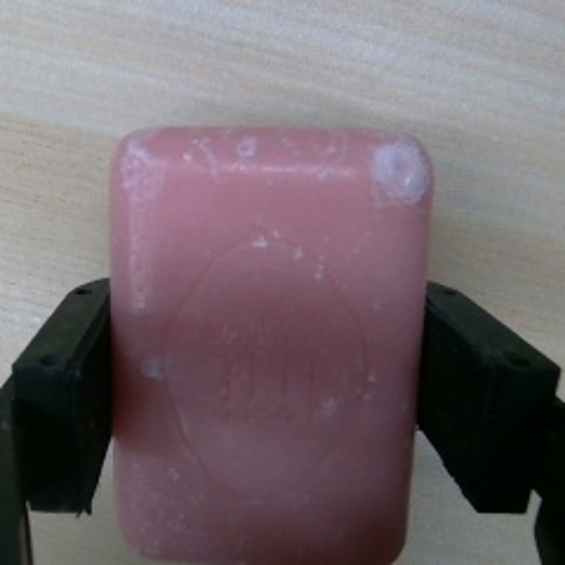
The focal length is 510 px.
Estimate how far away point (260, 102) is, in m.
0.12
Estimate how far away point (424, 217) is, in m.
0.07
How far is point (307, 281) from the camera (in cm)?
7.2
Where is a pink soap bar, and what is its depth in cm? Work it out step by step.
Position in the image: (269, 217)
Edges: (114, 344), (417, 344)
Span in the image = 417 − 114 = 303 px
Actual span ≈ 4.6 cm
Distance = focal length × actual span / span in the image = 510 × 4.6 / 303 = 7.7 cm
